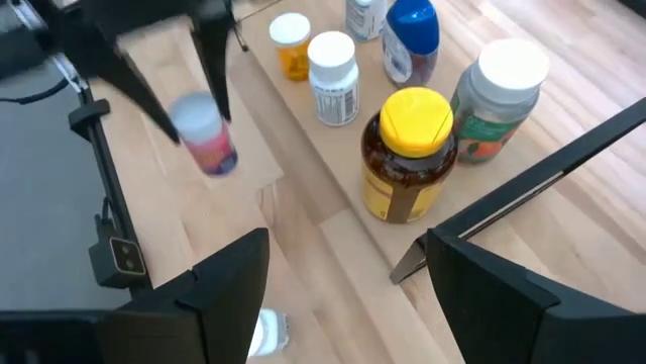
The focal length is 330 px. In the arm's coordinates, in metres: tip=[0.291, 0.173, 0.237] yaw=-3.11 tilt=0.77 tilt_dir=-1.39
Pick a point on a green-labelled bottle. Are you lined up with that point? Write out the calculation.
Green-labelled bottle: pixel (501, 101)
Spot straight below the gripper: (367, 299)
Offset right in the picture ≈ 0.112 m
Offset up in the picture ≈ 0.132 m
Picture right, in the arm's axes = (cos(yaw), sin(yaw)) = (cos(-3.11), sin(-3.11)) = (-1.000, -0.032)
Picture up, in the arm's axes = (-sin(yaw), cos(yaw)) = (0.032, -1.000)
Move = offset right * picture right + offset up * picture up = 0.112 * (-1.000, -0.032) + 0.132 * (0.032, -1.000) = (-0.108, -0.136) m
Goal = tip + move = (0.291, 0.173) + (-0.108, -0.136) = (0.183, 0.037) m
Length of the move = sqrt((-0.108)^2 + (-0.136)^2) = 0.174 m
Lined up (within 0.02 m)? 0.174 >= 0.02, so no
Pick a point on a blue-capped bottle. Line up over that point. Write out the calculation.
Blue-capped bottle: pixel (412, 38)
Spot straight below the gripper: (367, 299)
Offset right in the picture ≈ 0.058 m
Offset up in the picture ≈ 0.226 m
Picture right, in the arm's axes = (cos(yaw), sin(yaw)) = (cos(-3.11), sin(-3.11)) = (-1.000, -0.032)
Picture up, in the arm's axes = (-sin(yaw), cos(yaw)) = (0.032, -1.000)
Move = offset right * picture right + offset up * picture up = 0.058 * (-1.000, -0.032) + 0.226 * (0.032, -1.000) = (-0.051, -0.228) m
Goal = tip + move = (0.291, 0.173) + (-0.051, -0.228) = (0.240, -0.055) m
Length of the move = sqrt((-0.051)^2 + (-0.228)^2) = 0.234 m
Lined up already (within 0.02 m)? 0.234 >= 0.02, so no
